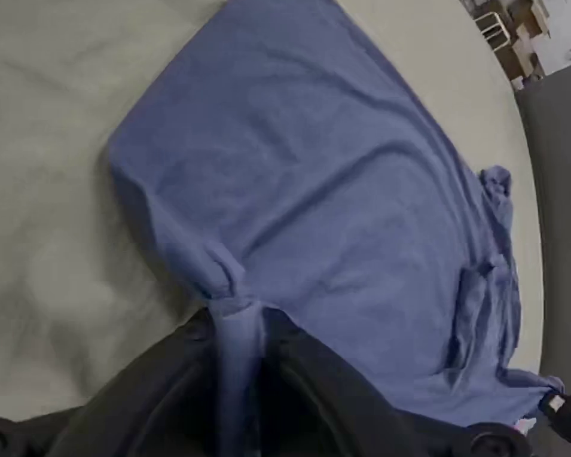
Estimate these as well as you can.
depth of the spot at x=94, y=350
16.0 centimetres.
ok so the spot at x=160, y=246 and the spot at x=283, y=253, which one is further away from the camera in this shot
The spot at x=283, y=253.
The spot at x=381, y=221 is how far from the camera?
27.8 centimetres.
